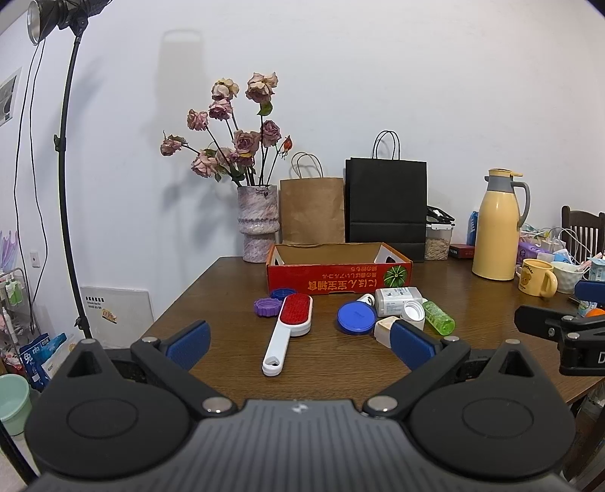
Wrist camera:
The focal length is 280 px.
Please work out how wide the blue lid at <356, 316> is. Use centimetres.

Something like 6.6 centimetres.

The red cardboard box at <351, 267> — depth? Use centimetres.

About 59.9 centimetres.

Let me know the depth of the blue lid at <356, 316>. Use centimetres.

That's 45.3 centimetres.

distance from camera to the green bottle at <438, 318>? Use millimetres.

Approximately 432 millimetres.

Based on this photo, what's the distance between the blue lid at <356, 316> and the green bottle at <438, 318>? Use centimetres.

About 14.4 centimetres.

